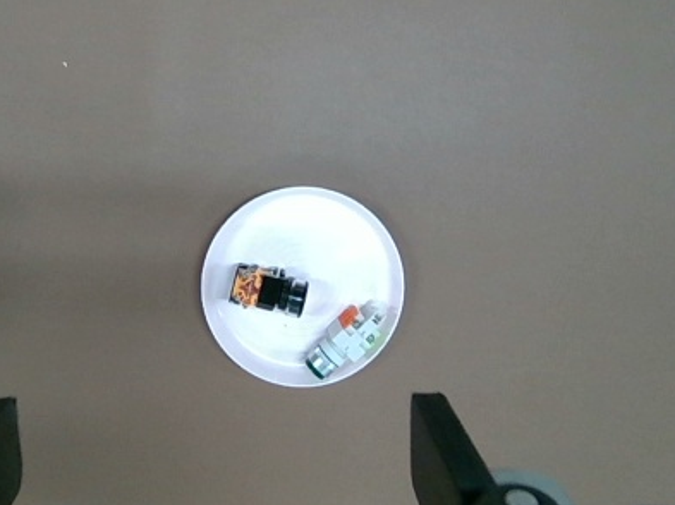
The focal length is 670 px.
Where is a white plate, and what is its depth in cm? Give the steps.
Location: (310, 231)
Edges: (201, 286), (402, 286)
Apparent span = 402 - 201 = 201 px
Real span ≈ 18.4 cm
Depth = focal length * real span / apparent span = 670 * 18.4 / 201 = 61.3 cm
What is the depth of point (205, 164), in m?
0.616
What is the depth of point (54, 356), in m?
0.623
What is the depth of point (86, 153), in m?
0.615
